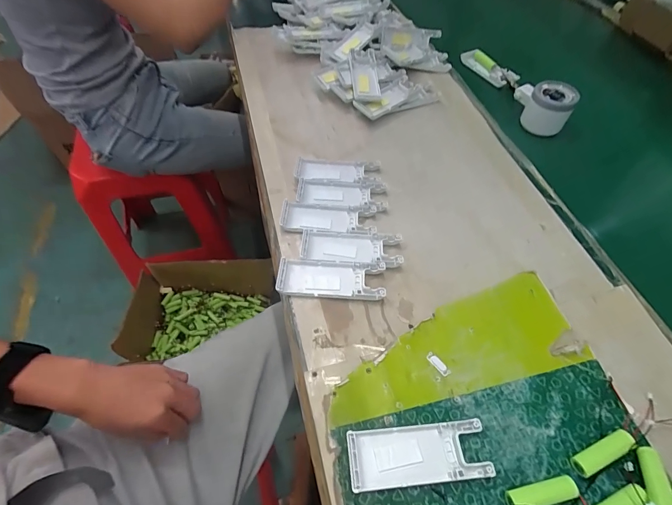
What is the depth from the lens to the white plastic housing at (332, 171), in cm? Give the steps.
Edge pixels: (296, 167), (377, 171)
Physical size across the line of sight ≈ 10.2 cm
Apparent size = √((377 - 296)² + (171 - 167)²) = 81 px
Focal length ≈ 350 px
Depth = focal length · physical size / apparent size = 350 · 10.2 / 81 = 44.1 cm
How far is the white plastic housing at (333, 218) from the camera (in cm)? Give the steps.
Edge pixels: (281, 208), (374, 215)
Physical size across the line of sight ≈ 10.4 cm
Apparent size = √((374 - 281)² + (215 - 208)²) = 93 px
Depth = focal length · physical size / apparent size = 350 · 10.4 / 93 = 39.1 cm
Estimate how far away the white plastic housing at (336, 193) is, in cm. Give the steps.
Edge pixels: (296, 199), (386, 204)
Physical size across the line of sight ≈ 10.8 cm
Apparent size = √((386 - 296)² + (204 - 199)²) = 90 px
Depth = focal length · physical size / apparent size = 350 · 10.8 / 90 = 42.0 cm
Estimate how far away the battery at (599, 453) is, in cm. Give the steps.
Edge pixels: (577, 470), (632, 436)
Physical size across the line of sight ≈ 4.9 cm
Apparent size = √((632 - 577)² + (470 - 436)²) = 65 px
Depth = focal length · physical size / apparent size = 350 · 4.9 / 65 = 26.4 cm
